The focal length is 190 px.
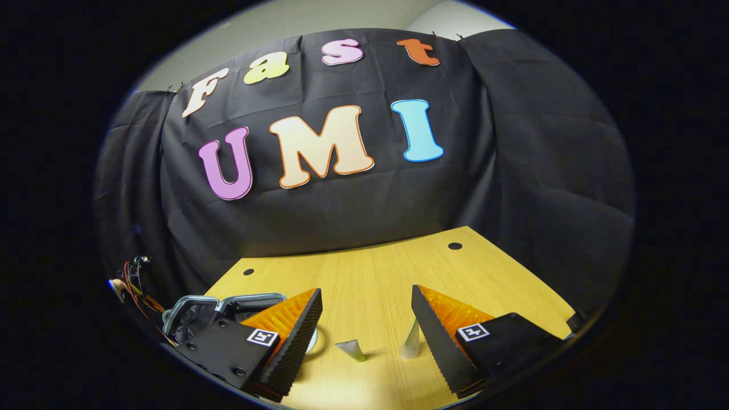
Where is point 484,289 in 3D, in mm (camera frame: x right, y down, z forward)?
(328, 242, 375)

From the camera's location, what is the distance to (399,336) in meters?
0.31

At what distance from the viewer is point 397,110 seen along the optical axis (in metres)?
0.61

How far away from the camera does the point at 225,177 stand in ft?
1.93

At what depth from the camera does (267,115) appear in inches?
22.19

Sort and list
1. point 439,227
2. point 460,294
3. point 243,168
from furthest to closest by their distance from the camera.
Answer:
point 439,227 → point 243,168 → point 460,294

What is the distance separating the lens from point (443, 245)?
2.135 feet

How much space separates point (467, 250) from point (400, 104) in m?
0.69

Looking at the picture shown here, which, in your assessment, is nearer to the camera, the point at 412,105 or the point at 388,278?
the point at 388,278

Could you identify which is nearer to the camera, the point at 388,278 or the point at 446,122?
the point at 388,278

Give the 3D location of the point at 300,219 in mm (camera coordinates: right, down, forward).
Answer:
(-247, 37, 687)

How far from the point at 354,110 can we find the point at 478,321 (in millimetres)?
750

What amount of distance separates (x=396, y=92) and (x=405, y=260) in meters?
0.75

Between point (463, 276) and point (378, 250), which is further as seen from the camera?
point (378, 250)

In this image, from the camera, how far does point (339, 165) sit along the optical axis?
0.65 m

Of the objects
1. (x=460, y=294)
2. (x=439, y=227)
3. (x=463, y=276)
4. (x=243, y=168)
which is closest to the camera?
(x=460, y=294)

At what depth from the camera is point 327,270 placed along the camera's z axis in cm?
60.5

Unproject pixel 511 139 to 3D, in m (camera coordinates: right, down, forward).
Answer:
(0.667, -0.370, 0.566)

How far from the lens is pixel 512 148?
57.6 cm

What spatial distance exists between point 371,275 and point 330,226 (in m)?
0.27

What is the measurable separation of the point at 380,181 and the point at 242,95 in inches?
30.18

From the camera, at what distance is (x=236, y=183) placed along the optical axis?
59.7 cm

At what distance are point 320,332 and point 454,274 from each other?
1.372 feet
